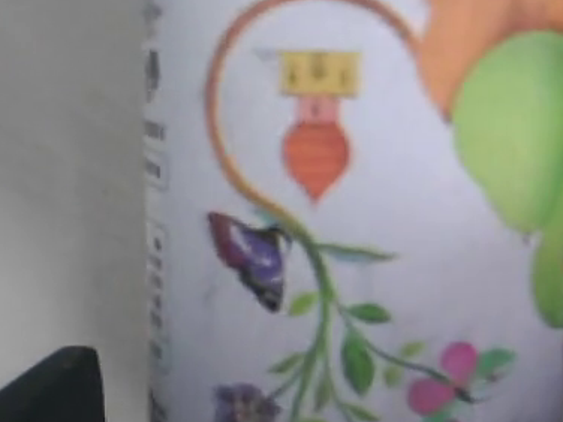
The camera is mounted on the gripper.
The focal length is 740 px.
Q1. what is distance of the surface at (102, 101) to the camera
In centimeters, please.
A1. It's about 15.7 centimeters away.

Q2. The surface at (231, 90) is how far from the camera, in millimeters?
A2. Somewhere near 81 millimeters.

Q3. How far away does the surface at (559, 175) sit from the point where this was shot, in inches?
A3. I'd say 3.2 inches.

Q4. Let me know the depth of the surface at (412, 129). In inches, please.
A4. Approximately 3.1 inches.

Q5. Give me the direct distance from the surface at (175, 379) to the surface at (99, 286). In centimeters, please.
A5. They're about 7.8 centimeters apart.

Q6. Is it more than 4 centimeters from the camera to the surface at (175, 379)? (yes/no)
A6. Yes

